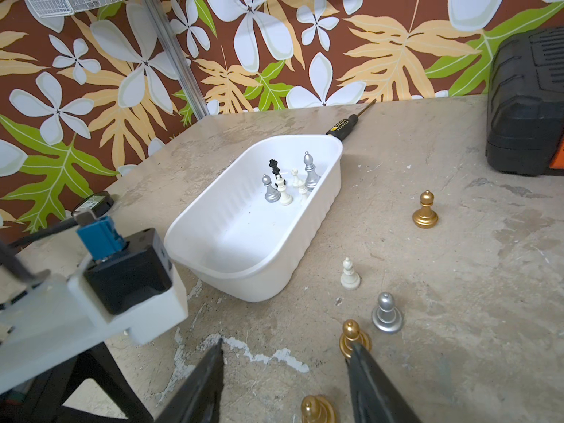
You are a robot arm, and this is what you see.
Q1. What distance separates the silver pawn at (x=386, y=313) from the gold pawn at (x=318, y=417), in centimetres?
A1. around 9.0 cm

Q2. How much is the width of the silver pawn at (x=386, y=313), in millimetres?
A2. around 25 mm

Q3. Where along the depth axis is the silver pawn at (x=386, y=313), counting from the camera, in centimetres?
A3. around 20.6 cm

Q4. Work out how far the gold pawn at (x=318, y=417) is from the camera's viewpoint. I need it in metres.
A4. around 0.167 m

